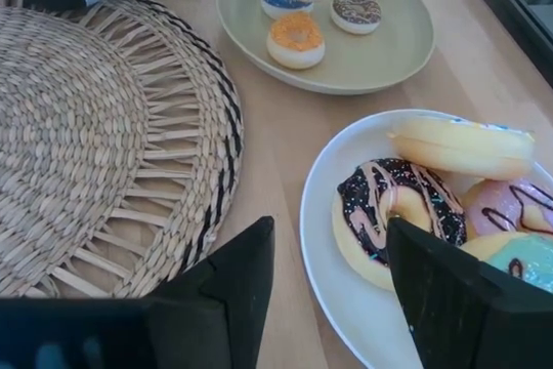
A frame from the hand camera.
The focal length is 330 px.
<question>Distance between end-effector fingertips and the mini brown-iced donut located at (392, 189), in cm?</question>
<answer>10.7 centimeters</answer>
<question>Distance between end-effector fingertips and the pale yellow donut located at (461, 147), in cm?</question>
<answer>11.8 centimeters</answer>
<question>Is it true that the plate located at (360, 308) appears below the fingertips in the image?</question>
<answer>yes</answer>
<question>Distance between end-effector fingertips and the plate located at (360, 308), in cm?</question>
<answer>9.9 centimeters</answer>
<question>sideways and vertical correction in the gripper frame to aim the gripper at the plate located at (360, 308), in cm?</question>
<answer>right 2.7 centimeters; down 7.7 centimeters</answer>
